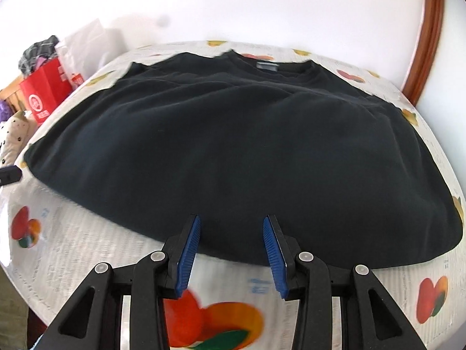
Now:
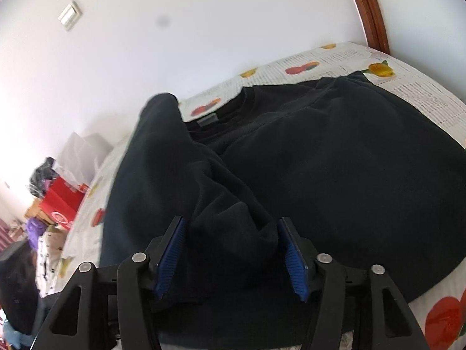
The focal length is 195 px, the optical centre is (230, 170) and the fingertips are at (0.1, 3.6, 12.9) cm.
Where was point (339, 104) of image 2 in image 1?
[386, 120]
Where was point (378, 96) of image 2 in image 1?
[413, 133]
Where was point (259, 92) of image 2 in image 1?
[322, 72]
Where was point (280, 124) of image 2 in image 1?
[342, 104]
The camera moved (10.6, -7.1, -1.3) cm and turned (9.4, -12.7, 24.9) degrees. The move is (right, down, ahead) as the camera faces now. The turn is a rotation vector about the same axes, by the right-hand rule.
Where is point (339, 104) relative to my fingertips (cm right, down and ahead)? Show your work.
Same point in image 1: (386, 120)
Lens distortion: too large to triangulate
Depth by eye ≈ 19.9 cm
Right of the camera ≈ 13.2 cm
Down from the camera ≈ -8.0 cm
Offset = (right, down, depth) − fingertips = (13.2, -8.0, 19.9) − (0.1, 3.6, 12.9) = (13.1, -11.6, 7.0) cm
Would the fingertips close on that exact spot? no
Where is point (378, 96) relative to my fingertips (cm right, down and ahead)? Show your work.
Same point in image 1: (413, 133)
Lens distortion: too large to triangulate
Depth by eye ≈ 16.7 cm
Right of the camera ≈ 17.3 cm
Down from the camera ≈ -8.8 cm
Offset = (right, down, depth) − fingertips = (17.3, -8.8, 16.7) − (0.1, 3.6, 12.9) = (17.2, -12.4, 3.8) cm
Would the fingertips close on that exact spot? no
